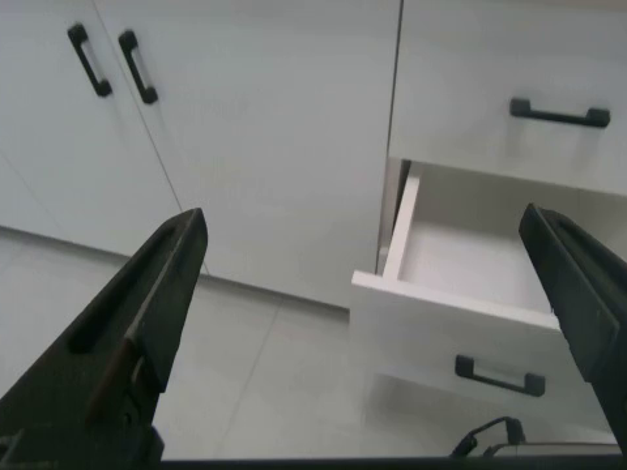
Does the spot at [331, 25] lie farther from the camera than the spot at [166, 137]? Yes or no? No.
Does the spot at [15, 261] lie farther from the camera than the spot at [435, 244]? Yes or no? Yes.
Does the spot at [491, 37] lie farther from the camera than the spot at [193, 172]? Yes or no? No.
